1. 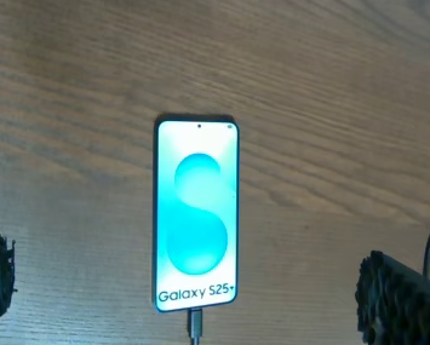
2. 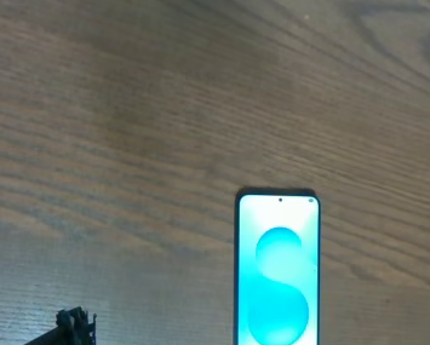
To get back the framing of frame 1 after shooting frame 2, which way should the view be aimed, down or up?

Down.

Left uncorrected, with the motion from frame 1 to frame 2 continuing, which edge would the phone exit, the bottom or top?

Bottom.

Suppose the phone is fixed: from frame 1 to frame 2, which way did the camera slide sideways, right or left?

Left.

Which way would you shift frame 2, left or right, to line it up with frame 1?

Left.

